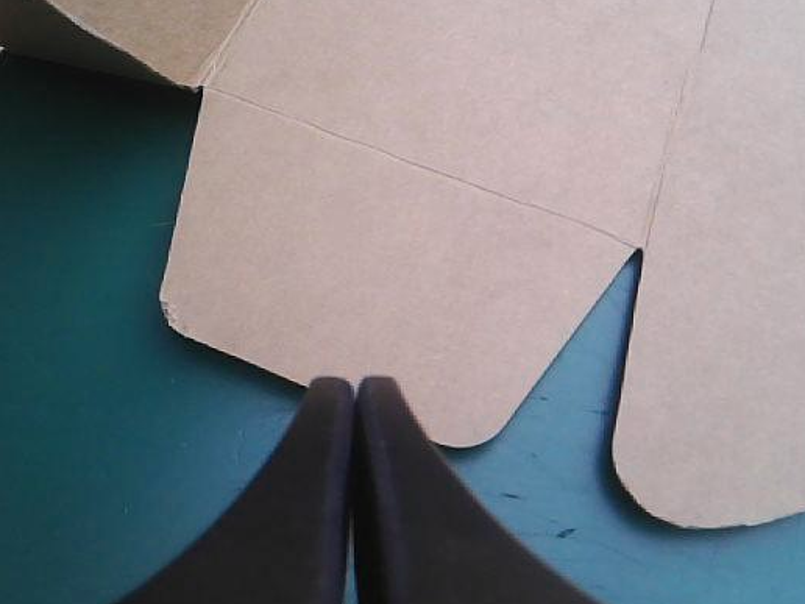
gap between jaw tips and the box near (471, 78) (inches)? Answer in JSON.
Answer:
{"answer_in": 9.1}
